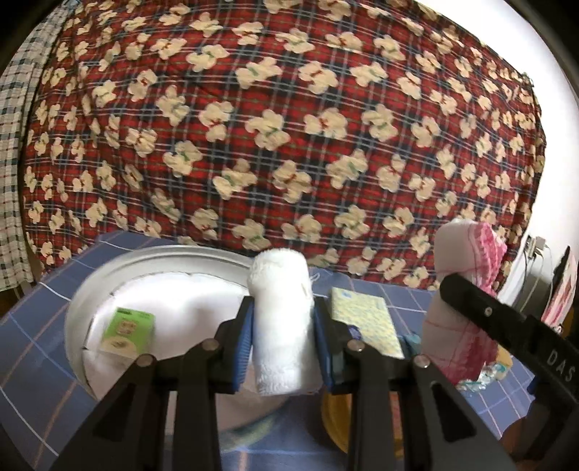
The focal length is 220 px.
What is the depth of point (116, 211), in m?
0.426
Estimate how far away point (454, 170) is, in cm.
38.5
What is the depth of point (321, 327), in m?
0.092
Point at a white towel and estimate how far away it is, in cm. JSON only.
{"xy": [278, 282], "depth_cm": 11.3}
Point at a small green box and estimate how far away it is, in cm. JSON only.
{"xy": [127, 336], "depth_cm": 17.1}
